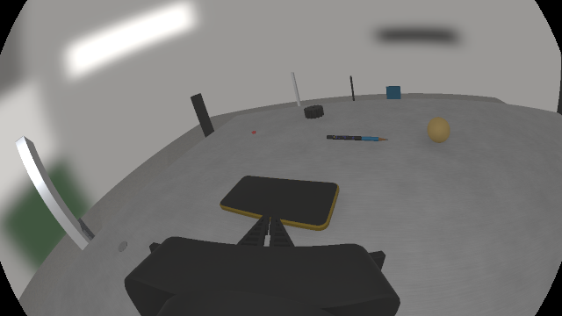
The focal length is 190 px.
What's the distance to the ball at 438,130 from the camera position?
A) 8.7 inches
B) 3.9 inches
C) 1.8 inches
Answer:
A
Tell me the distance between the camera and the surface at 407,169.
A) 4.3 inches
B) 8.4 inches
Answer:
B
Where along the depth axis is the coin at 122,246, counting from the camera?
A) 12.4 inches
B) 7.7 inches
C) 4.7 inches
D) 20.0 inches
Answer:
B
